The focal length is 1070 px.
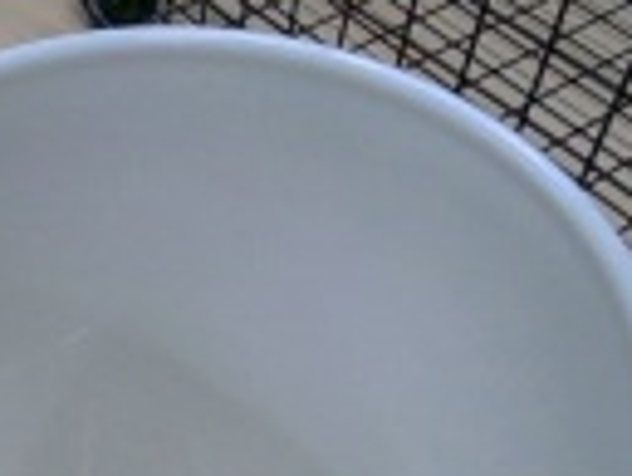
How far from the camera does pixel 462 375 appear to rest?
0.372 feet

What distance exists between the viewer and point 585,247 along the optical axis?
95mm

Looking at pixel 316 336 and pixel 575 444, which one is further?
pixel 316 336

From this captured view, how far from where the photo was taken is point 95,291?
0.403 ft

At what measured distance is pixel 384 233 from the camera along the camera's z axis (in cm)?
11.4

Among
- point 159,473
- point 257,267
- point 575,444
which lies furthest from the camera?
point 159,473

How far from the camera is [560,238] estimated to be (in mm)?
97

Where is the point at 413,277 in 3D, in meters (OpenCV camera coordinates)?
(0.009, 0.004, 0.114)

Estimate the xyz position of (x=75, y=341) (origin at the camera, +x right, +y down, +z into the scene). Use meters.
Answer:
(-0.029, 0.012, 0.126)

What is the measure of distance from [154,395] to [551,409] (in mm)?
54

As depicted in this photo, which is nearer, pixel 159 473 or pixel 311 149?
pixel 311 149

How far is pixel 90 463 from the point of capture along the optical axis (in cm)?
14.1

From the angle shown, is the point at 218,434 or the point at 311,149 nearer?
the point at 311,149

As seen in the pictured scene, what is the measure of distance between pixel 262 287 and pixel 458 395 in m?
0.025

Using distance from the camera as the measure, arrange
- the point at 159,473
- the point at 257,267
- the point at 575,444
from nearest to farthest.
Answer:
the point at 575,444 → the point at 257,267 → the point at 159,473

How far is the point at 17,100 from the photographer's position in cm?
10.3

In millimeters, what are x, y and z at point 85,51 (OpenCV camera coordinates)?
(-23, -18, 104)

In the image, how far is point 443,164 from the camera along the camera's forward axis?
10.5cm

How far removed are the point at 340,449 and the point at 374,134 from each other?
0.143 feet

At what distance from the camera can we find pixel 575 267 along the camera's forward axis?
96 millimetres

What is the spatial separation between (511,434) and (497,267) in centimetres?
1.6
